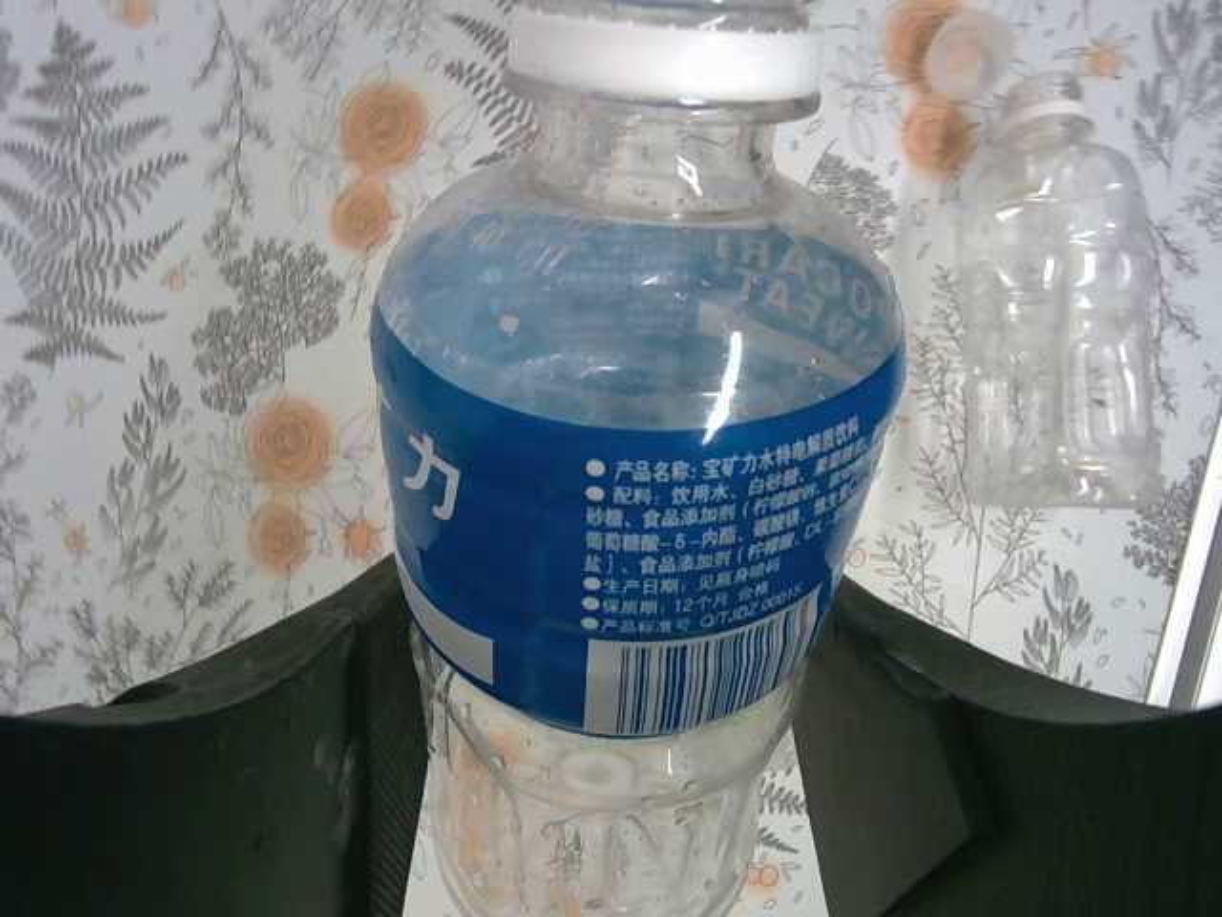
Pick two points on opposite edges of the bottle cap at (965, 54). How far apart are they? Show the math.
True span ≈ 3.3 cm
Edges: (933, 38), (1003, 73)
Apparent span = √((1003 - 933)² + (73 - 38)²) = 78 px
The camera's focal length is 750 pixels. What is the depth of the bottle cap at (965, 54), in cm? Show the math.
Depth = focal length × true span / apparent span = 750 × 3.3 / 78 = 31.7 cm
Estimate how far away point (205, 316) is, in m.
0.336
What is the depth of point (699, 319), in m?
0.068
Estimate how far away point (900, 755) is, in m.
0.078
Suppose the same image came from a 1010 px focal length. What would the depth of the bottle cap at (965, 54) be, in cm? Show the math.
Depth = focal length × true span / apparent span = 1010 × 3.3 / 78 = 42.7 cm
